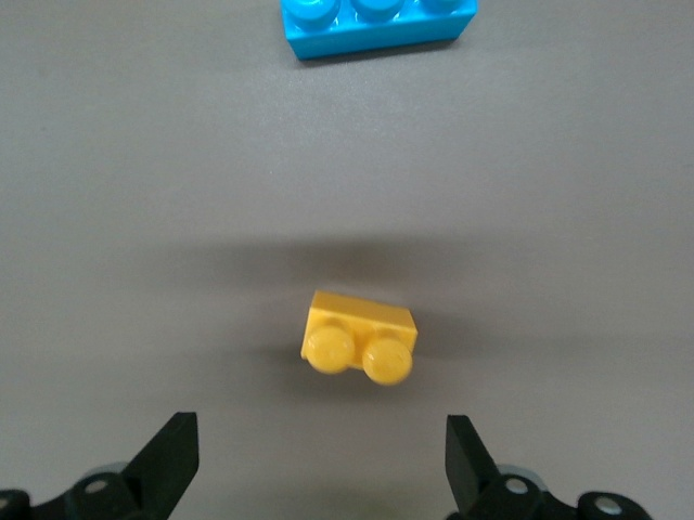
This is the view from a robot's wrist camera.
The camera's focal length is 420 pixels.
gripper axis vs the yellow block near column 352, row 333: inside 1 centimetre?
No.
